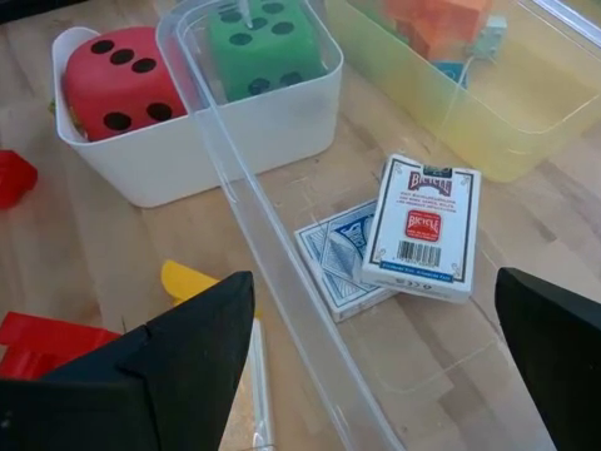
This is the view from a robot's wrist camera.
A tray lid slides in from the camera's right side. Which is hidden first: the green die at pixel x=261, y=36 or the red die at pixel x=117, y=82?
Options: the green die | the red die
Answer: the green die
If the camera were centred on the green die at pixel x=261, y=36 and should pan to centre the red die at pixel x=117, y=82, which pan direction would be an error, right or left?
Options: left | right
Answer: right
